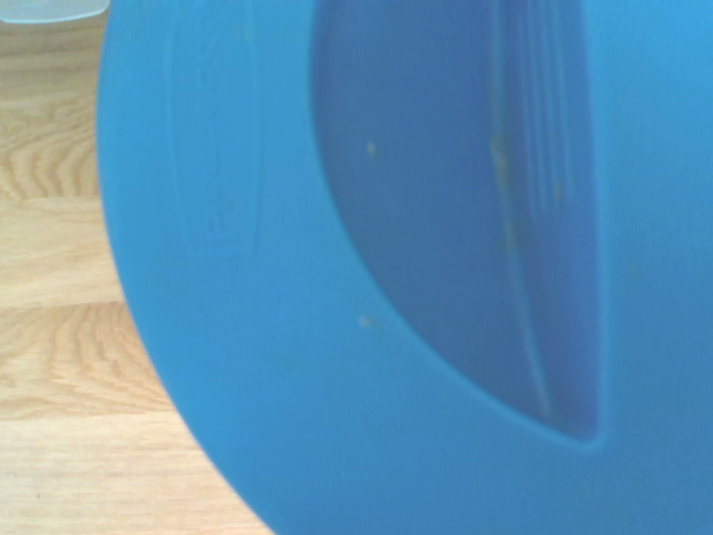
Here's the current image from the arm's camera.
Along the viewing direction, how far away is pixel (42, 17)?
300 mm

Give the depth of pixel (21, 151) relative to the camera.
320 mm

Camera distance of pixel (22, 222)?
317 mm

